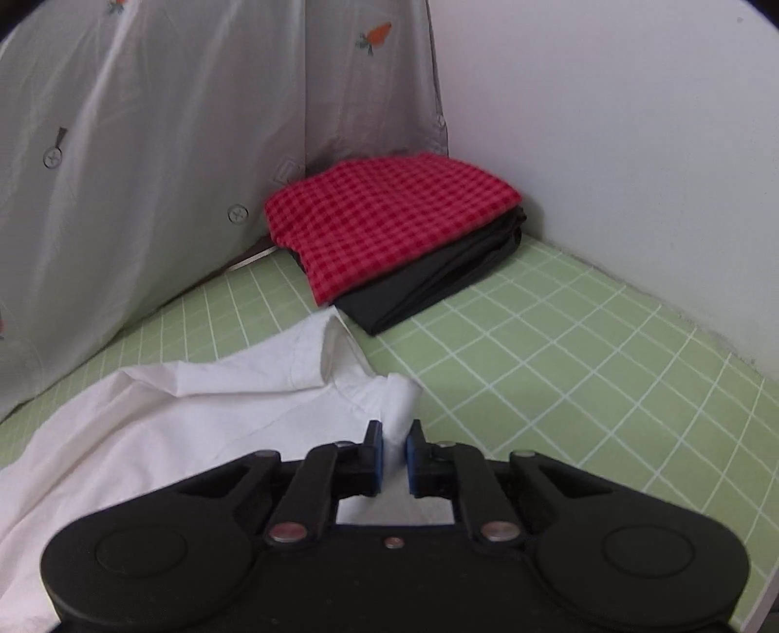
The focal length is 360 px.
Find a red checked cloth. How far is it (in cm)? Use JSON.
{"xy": [363, 218], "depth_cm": 39.8}
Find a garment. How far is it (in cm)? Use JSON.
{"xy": [390, 300], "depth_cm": 34.3}
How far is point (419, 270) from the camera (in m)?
0.355
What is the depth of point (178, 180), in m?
0.365
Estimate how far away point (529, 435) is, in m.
0.230
